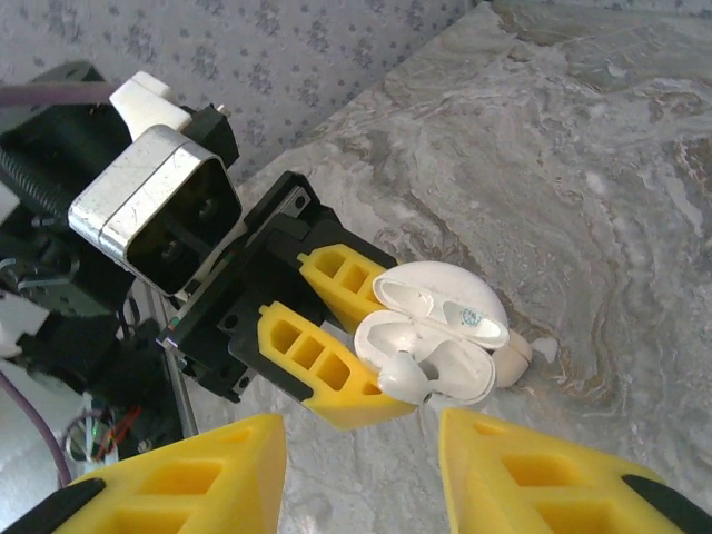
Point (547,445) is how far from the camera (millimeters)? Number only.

72

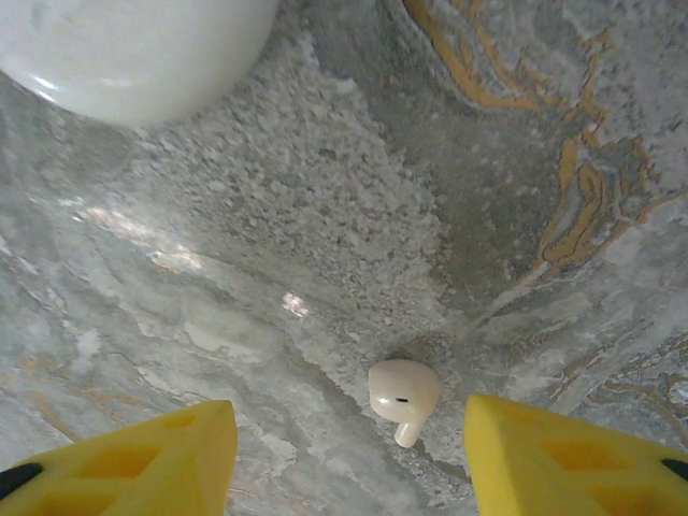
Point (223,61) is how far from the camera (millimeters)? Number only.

63

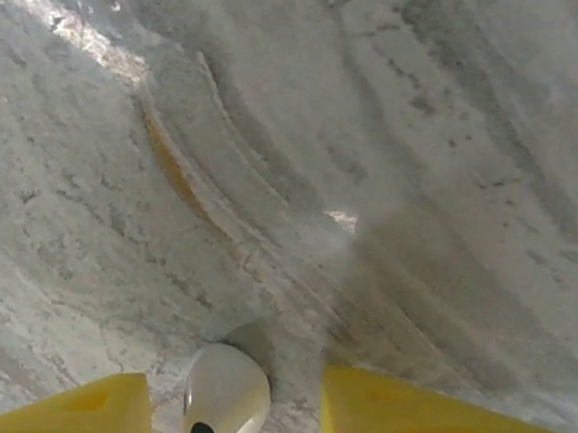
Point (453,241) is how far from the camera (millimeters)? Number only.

82

